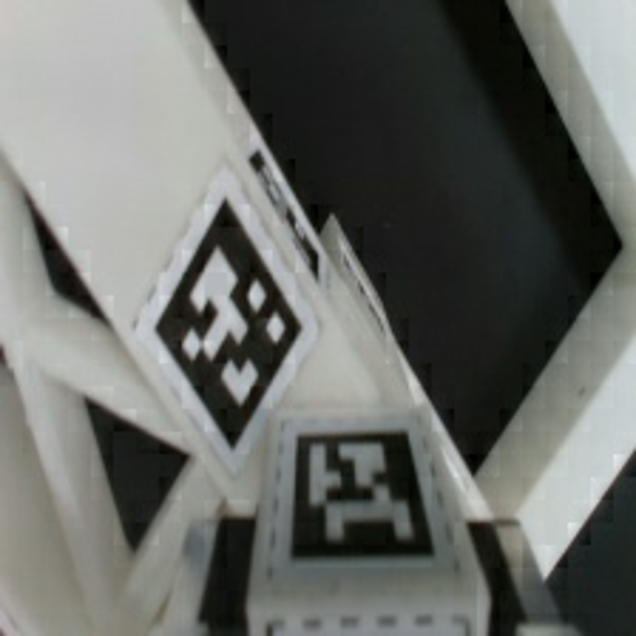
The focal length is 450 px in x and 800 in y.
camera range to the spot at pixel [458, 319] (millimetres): 188
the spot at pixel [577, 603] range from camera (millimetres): 207
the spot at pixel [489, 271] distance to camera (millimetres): 186
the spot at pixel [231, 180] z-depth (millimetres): 102
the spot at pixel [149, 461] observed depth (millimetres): 196
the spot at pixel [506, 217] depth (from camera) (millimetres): 183
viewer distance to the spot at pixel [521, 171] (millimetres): 180
